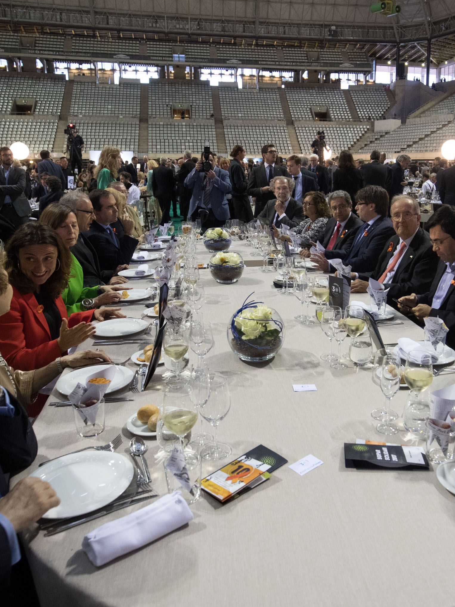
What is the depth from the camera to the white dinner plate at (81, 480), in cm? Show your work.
Opposite edges: (42, 517), (129, 459)
Physical size across the line of sight ≈ 27.1 cm
Apparent size = √((129 - 42)² + (517 - 459)²) = 105 px
Focal length ≈ 490 px
Depth = focal length × physical size / apparent size = 490 × 27.1 / 105 = 126.5 cm
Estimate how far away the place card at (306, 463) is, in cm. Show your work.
Opposite edges: (289, 468), (323, 462)
Physical size across the line of sight ≈ 9.4 cm
Apparent size = √((323 - 289)² + (468 - 462)²) = 35 px
Depth = focal length × physical size / apparent size = 490 × 9.4 / 35 = 131.6 cm
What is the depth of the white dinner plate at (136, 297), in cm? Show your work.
Opposite edges: (119, 300), (151, 297)
Physical size across the line of sight ≈ 20.6 cm
Apparent size = √((151 - 119)² + (300 - 297)²) = 32 px
Depth = focal length × physical size / apparent size = 490 × 20.6 / 32 = 315.4 cm
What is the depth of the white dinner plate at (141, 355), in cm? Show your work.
Opposite edges: (130, 359), (165, 356)
Physical size across the line of sight ≈ 15.0 cm
Apparent size = √((165 - 130)² + (359 - 356)²) = 35 px
Depth = focal length × physical size / apparent size = 490 × 15.0 / 35 = 210.0 cm
